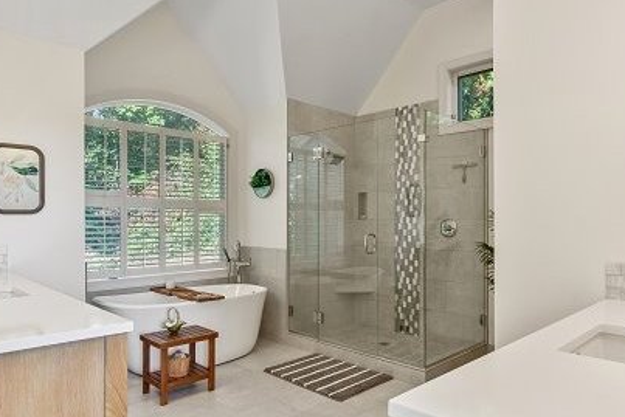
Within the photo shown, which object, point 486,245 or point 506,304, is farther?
point 486,245

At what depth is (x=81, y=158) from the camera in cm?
364

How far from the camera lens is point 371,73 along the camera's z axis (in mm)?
4876

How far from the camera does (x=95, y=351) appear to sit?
1.54 m

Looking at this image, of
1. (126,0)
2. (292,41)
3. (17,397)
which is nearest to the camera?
(17,397)

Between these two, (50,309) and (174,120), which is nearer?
(50,309)

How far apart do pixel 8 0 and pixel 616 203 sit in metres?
3.69

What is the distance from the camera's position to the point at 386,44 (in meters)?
4.71

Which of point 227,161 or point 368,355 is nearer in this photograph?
point 368,355

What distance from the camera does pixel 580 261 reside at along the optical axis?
181 cm

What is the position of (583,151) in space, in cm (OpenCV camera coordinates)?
(111, -23, 183)

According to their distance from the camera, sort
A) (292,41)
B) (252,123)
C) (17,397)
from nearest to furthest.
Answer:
(17,397)
(292,41)
(252,123)

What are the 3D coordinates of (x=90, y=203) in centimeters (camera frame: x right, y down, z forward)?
(-194, -3, 423)

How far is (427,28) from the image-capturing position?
456 centimetres

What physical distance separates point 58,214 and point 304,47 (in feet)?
8.13

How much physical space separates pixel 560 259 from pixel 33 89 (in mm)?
3540

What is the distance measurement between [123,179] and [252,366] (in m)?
2.08

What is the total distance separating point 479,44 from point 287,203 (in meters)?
2.30

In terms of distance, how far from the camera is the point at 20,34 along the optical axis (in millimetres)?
3398

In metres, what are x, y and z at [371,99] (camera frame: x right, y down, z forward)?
(0.65, -1.17, 5.05)

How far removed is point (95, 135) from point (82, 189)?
852mm

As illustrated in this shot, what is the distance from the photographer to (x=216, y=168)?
5.06 metres

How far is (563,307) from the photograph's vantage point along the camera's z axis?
185 centimetres
